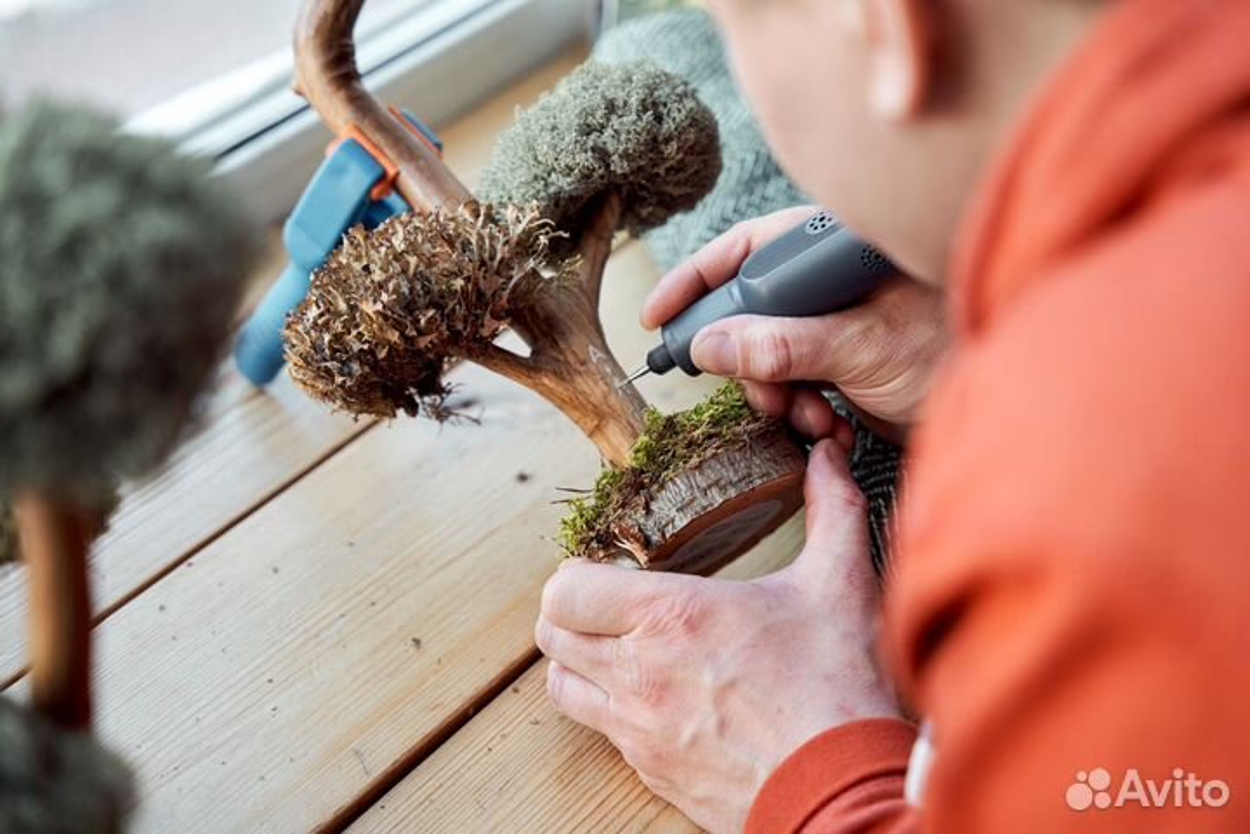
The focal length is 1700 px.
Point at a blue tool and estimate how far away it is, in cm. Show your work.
Location: (318, 237)
Edges: (242, 372), (401, 112)
Size in pixels = √((401 − 242)² + (372 − 112)²) = 305 px
Physical size ≈ 13.5 cm
Distance from the camera = focal length × physical size ÷ size in pixels = 1700 × 13.5 ÷ 305 = 75.2 cm
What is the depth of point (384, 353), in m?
0.65
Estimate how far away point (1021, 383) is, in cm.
44.6
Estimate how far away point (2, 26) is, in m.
0.82
